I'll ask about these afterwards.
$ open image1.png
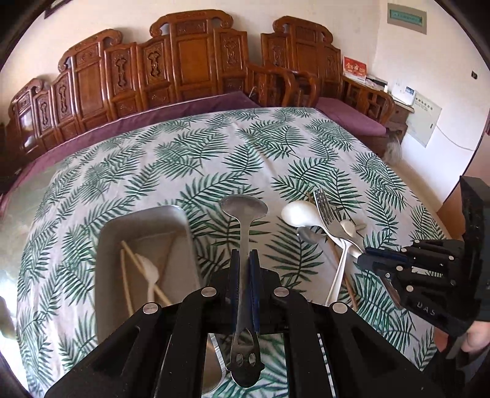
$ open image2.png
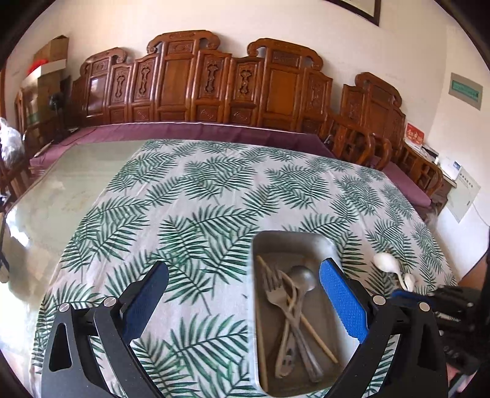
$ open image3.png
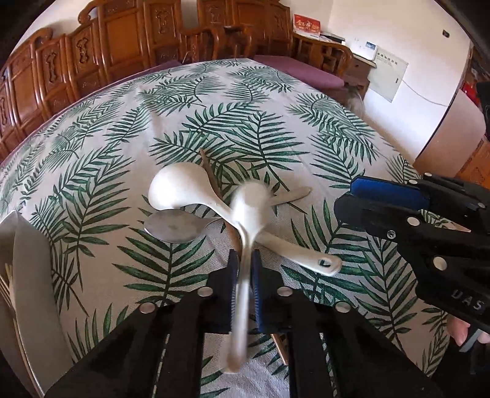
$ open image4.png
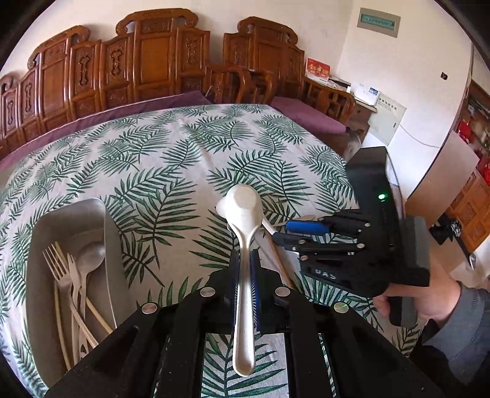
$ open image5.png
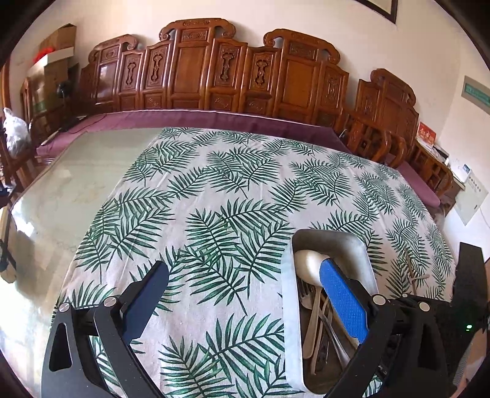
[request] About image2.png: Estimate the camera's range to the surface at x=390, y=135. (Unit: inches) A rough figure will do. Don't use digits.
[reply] Forty-five inches
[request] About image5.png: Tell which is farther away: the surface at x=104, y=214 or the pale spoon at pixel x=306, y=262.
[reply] The surface at x=104, y=214
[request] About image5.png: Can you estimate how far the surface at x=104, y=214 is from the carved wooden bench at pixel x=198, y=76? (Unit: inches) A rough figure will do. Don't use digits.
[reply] Forty-three inches
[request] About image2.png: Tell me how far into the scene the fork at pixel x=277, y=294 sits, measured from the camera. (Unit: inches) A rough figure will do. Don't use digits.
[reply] Nine inches
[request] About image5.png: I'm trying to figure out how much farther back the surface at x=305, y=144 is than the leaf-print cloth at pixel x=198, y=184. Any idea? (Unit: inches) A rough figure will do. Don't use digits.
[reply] Eight inches
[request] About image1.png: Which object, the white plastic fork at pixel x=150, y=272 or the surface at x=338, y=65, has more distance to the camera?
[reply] The surface at x=338, y=65
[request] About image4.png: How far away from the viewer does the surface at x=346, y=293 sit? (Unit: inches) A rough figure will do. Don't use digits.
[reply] Eight inches
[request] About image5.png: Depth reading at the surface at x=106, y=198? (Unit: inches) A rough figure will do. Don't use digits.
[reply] Twelve inches
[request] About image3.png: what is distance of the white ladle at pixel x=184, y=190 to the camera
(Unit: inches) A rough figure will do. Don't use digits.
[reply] Five inches
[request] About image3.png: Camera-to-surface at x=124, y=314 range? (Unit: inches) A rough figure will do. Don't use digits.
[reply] Four inches
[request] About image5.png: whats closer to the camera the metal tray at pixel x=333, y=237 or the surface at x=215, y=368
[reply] The surface at x=215, y=368
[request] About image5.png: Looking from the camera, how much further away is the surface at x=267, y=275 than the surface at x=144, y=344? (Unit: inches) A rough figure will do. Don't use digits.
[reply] Four inches
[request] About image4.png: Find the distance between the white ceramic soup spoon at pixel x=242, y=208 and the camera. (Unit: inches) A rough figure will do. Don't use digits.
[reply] Five inches
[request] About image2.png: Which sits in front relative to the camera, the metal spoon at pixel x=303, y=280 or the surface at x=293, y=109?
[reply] The metal spoon at pixel x=303, y=280
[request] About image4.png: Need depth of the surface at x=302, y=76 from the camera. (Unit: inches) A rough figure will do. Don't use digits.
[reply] Forty-nine inches
